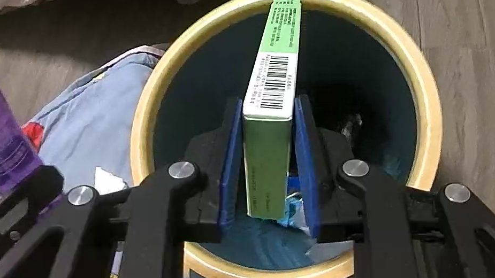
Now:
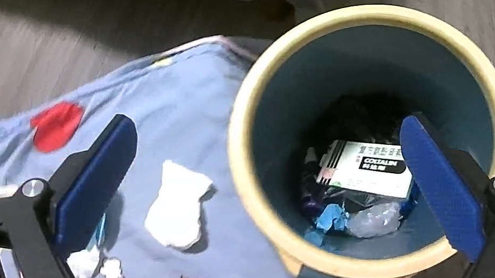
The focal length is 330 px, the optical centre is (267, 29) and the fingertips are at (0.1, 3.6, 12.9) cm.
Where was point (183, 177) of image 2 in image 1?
[108, 182]
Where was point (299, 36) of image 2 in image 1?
[196, 33]
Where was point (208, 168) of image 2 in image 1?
[126, 171]
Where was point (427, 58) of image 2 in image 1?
[338, 36]
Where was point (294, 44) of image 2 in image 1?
[191, 43]
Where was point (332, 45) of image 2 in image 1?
[238, 38]
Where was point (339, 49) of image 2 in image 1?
[246, 41]
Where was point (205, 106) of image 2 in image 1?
[123, 114]
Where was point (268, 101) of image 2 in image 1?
[175, 104]
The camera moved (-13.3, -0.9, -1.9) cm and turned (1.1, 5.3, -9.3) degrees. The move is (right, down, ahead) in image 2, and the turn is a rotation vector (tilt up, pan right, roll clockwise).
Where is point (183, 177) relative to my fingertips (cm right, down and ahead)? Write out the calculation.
In image 1: (108, 182)
Lens distortion: too large to triangulate
Depth ≈ 28.0 cm
Right of the camera ≈ -7.9 cm
Down from the camera ≈ 14.0 cm
Offset = (right, down, depth) - fingertips = (-7.9, 14.0, 28.0) - (0.1, 3.6, 12.9) = (-8.0, 10.4, 15.1) cm
Between the fingers? no
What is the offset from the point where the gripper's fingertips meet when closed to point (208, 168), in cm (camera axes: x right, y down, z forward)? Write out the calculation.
In image 1: (126, 171)
Lens distortion: too large to triangulate
Depth ≈ 28.7 cm
Right of the camera ≈ -5.5 cm
Down from the camera ≈ 13.1 cm
Offset = (right, down, depth) - fingertips = (-5.5, 13.1, 28.7) - (0.1, 3.6, 12.9) = (-5.6, 9.5, 15.8) cm
Between the fingers? no
